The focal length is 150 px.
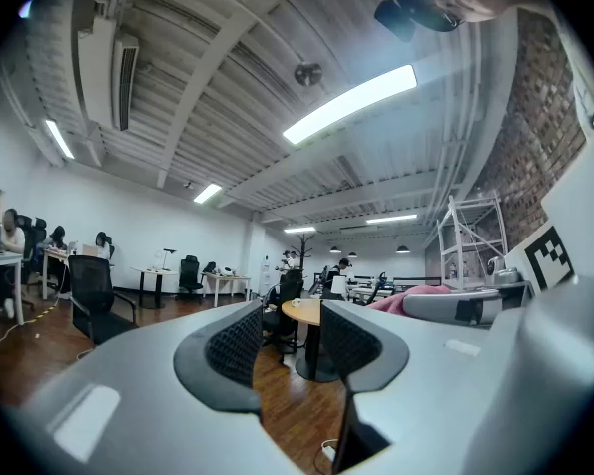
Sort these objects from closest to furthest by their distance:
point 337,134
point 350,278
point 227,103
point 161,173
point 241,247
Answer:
point 227,103
point 337,134
point 161,173
point 350,278
point 241,247

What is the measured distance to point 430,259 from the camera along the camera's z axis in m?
3.938

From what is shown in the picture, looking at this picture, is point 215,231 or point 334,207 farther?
point 215,231

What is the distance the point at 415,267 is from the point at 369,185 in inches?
133.45

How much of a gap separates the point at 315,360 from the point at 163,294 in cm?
376.5

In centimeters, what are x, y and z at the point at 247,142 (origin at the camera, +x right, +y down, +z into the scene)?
(-75.5, -145.4, 198.2)

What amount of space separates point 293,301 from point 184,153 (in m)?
3.067

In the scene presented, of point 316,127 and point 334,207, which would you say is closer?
point 316,127

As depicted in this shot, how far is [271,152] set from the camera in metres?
2.203

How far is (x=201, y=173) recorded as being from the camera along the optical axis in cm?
280.5

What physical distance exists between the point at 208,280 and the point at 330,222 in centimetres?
446.1

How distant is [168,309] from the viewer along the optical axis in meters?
2.266

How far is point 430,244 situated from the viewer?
4075 mm

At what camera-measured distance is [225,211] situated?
4.284 metres

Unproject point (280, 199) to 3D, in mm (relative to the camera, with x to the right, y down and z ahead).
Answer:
(-464, -1058, 4030)

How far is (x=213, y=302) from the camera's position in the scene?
11.062ft

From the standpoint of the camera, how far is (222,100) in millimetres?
1250

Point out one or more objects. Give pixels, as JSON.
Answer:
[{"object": "chair", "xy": [96, 296]}]
